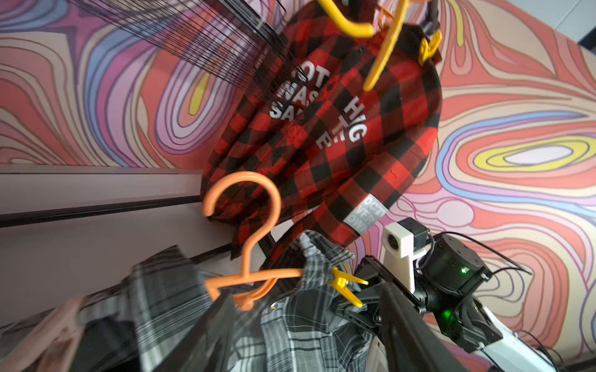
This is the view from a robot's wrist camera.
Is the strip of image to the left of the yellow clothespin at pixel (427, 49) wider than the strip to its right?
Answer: yes
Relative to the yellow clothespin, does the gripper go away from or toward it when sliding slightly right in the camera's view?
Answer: toward
